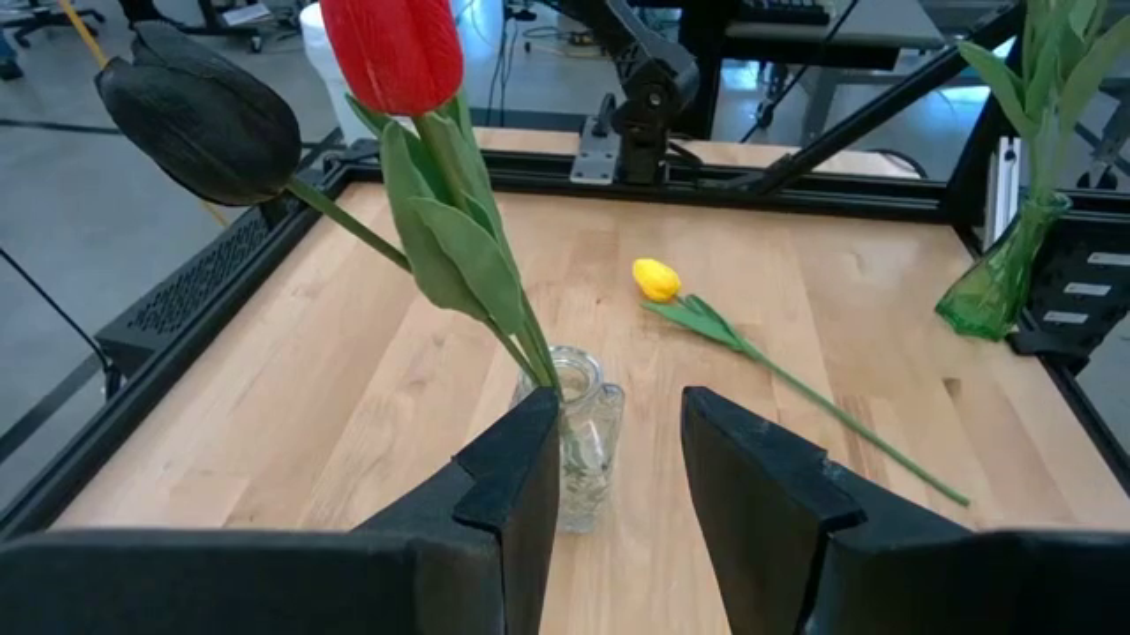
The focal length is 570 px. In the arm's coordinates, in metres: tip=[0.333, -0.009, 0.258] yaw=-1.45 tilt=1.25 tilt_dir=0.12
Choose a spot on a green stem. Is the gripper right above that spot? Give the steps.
Green stem: at (751, 351)
Where the gripper would land: below the picture
Offset right in the picture ≈ 0.149 m
Offset up in the picture ≈ 0.299 m
Picture right, in the arm's axes = (cos(yaw), sin(yaw)) = (cos(-1.45), sin(-1.45)) = (0.121, -0.993)
Picture up, in the arm's axes = (-sin(yaw), cos(yaw)) = (0.993, 0.121)
Move = offset right × picture right + offset up × picture up = 0.149 × (0.121, -0.993) + 0.299 × (0.993, 0.121) = (0.315, -0.112) m
Goal = tip + move = (0.333, -0.009) + (0.315, -0.112) = (0.648, -0.121) m
Distance to move = √(0.315² + (-0.112)²) = 0.334 m
Lined up (within 0.02 m)? 0.334 ≥ 0.02, so no
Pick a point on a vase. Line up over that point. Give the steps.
Vase: at (587, 425)
Where the gripper would land: below the picture
Offset right in the picture ≈ 0.000 m
Offset up in the picture ≈ 0.135 m
Picture right, in the arm's axes = (cos(yaw), sin(yaw)) = (cos(-1.45), sin(-1.45)) = (0.121, -0.993)
Picture up, in the arm's axes = (-sin(yaw), cos(yaw)) = (0.993, 0.121)
Move = offset right × picture right + offset up × picture up = 0.000 × (0.121, -0.993) + 0.135 × (0.993, 0.121) = (0.134, 0.016) m
Goal = tip + move = (0.333, -0.009) + (0.134, 0.016) = (0.467, 0.007) m
Distance to move = √(0.134² + 0.016²) = 0.135 m
Already lined up (within 0.02 m)? 0.135 ≥ 0.02, so no
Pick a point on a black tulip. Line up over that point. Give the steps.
Black tulip: at (198, 113)
Where the gripper would land: below the picture
Offset right in the picture ≈ -0.103 m
Offset up in the picture ≈ 0.070 m
Picture right, in the arm's axes = (cos(yaw), sin(yaw)) = (cos(-1.45), sin(-1.45)) = (0.121, -0.993)
Picture up, in the arm's axes = (-sin(yaw), cos(yaw)) = (0.993, 0.121)
Move = offset right × picture right + offset up × picture up = -0.103 × (0.121, -0.993) + 0.070 × (0.993, 0.121) = (0.057, 0.111) m
Goal = tip + move = (0.333, -0.009) + (0.057, 0.111) = (0.390, 0.102) m
Distance to move = √(0.057² + 0.111²) = 0.125 m
Already lined up (within 0.02 m)? 0.125 ≥ 0.02, so no
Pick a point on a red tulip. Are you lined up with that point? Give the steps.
Red tulip: at (394, 37)
Where the gripper would land: below the picture
Offset right in the picture ≈ -0.055 m
Offset up in the picture ≈ 0.085 m
Picture right, in the arm's axes = (cos(yaw), sin(yaw)) = (cos(-1.45), sin(-1.45)) = (0.121, -0.993)
Picture up, in the arm's axes = (-sin(yaw), cos(yaw)) = (0.993, 0.121)
Move = offset right × picture right + offset up × picture up = -0.055 × (0.121, -0.993) + 0.085 × (0.993, 0.121) = (0.078, 0.065) m
Goal = tip + move = (0.333, -0.009) + (0.078, 0.065) = (0.411, 0.056) m
Distance to move = √(0.078² + 0.065²) = 0.102 m
Lined up (within 0.02 m)? 0.102 ≥ 0.02, so no
